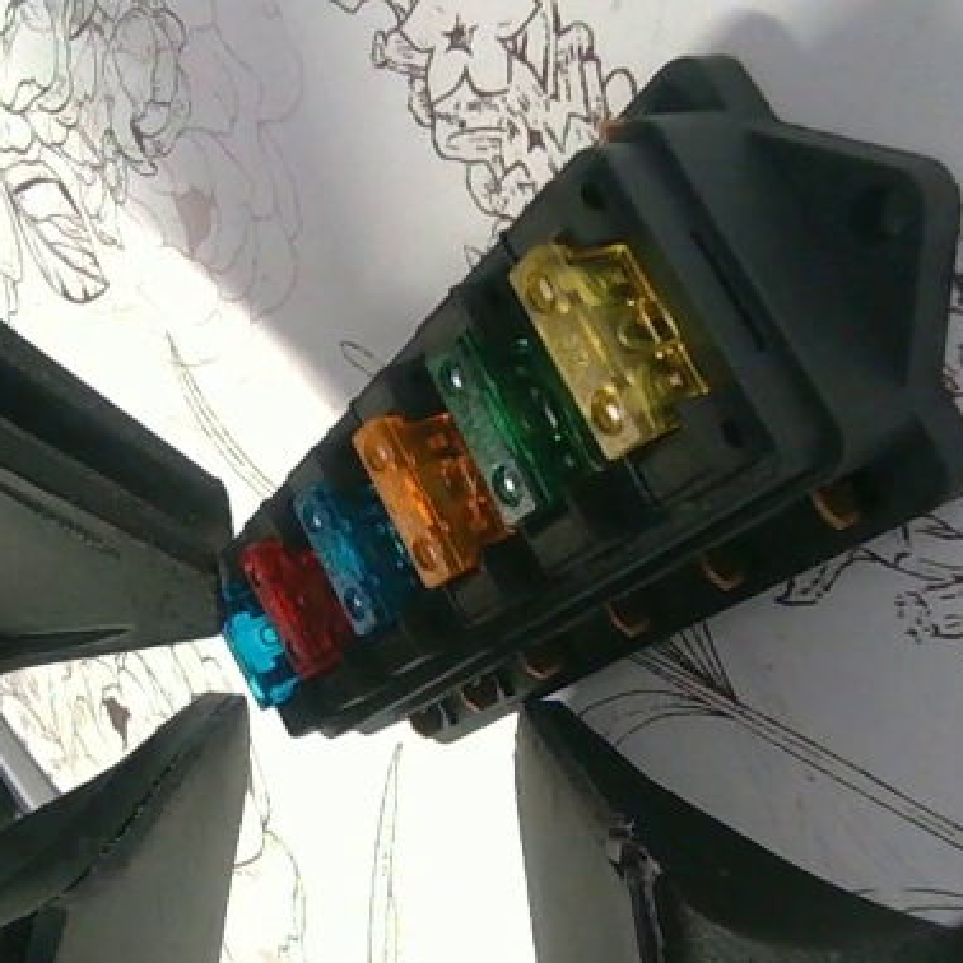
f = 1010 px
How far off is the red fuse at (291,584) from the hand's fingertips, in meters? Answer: approx. 0.025 m
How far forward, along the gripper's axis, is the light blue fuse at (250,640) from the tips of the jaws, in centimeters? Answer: approx. 0.6 cm
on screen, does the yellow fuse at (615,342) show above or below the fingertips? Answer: above
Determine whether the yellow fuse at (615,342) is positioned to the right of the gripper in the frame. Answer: yes
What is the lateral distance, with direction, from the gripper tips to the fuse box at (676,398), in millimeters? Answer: right: 31 mm
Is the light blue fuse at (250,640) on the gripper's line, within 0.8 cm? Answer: no
